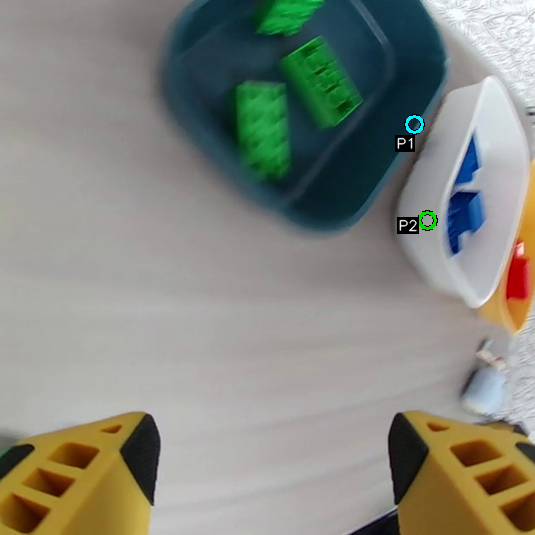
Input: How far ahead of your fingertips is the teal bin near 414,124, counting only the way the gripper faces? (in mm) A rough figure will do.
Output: approx. 215 millimetres
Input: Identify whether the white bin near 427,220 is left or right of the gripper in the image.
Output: right
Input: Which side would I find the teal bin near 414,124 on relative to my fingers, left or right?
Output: right
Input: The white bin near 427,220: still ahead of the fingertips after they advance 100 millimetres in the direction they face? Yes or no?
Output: yes
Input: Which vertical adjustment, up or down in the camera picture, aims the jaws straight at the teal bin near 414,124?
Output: up
